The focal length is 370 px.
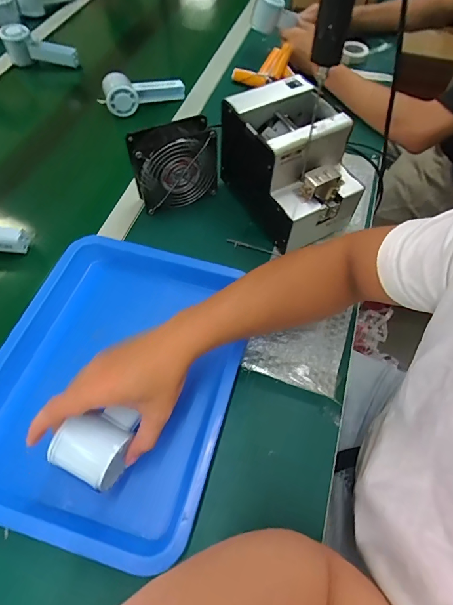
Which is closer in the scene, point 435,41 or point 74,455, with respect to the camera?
point 74,455

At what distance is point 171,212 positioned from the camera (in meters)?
0.58

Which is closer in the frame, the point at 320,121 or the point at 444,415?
the point at 444,415

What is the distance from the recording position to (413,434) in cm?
33.1

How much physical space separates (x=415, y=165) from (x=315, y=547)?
861 mm

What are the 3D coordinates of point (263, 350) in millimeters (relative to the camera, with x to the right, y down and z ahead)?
(46, 59, 462)

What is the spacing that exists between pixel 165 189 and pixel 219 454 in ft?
1.20

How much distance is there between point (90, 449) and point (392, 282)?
1.017 ft

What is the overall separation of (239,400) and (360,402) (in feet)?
0.75

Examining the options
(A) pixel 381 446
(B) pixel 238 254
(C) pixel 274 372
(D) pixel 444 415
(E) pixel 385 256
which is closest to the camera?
(D) pixel 444 415

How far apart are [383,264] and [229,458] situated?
0.836ft

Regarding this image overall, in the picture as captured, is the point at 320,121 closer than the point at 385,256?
No

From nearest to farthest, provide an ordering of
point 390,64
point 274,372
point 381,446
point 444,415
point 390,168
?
point 444,415
point 381,446
point 274,372
point 390,64
point 390,168

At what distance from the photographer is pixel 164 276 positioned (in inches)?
19.80

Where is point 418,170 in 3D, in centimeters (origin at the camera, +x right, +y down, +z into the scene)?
(46.0, -31.5, 87.5)

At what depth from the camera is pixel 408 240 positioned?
0.33 meters

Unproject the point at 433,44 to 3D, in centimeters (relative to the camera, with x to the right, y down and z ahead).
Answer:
(64.0, -79.5, 111.7)

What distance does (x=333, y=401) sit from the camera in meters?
0.43

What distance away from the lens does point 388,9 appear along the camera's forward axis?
766mm

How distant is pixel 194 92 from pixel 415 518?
104.2 centimetres

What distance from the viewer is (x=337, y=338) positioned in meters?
0.47

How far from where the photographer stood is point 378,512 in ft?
1.05

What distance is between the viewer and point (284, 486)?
0.40 metres
